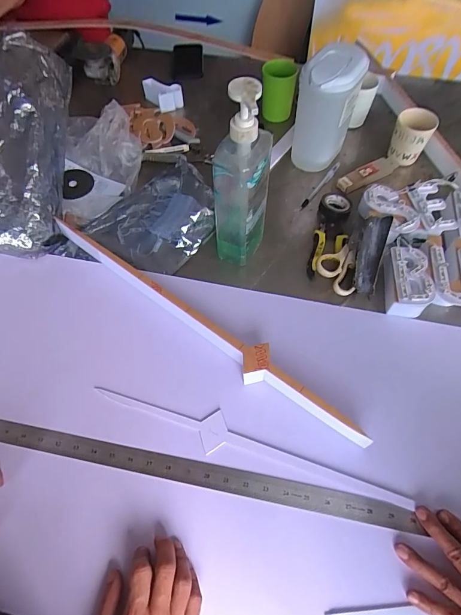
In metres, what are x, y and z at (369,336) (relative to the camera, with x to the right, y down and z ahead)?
(0.226, 0.047, 0.596)

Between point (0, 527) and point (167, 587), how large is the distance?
23.3 centimetres

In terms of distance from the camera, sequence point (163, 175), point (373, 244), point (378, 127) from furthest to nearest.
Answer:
point (378, 127), point (163, 175), point (373, 244)

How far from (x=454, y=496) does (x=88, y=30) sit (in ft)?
4.682

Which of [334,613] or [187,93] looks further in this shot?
[187,93]

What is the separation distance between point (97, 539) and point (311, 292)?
1.545 ft

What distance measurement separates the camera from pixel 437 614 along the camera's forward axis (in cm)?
39.0

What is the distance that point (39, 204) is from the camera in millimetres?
637

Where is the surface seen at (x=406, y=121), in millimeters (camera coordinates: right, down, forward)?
(346, -364, 721)

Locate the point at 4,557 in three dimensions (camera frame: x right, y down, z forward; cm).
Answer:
(-27.2, 30.0, 44.2)

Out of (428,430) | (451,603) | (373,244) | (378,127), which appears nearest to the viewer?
(451,603)

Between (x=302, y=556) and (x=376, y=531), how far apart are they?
93 millimetres

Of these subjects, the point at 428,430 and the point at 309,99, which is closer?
the point at 428,430

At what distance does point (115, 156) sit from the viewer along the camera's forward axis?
746 mm

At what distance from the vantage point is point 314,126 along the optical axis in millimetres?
685

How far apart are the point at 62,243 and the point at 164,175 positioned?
0.753ft

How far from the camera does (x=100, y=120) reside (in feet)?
2.428

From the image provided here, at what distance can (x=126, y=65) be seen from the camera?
3.387 ft

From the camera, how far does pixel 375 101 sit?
857 millimetres

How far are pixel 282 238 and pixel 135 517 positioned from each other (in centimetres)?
49.8

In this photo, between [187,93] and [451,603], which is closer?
[451,603]

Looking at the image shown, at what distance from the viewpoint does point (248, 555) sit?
1.430ft

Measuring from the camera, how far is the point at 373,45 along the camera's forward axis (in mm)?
1404
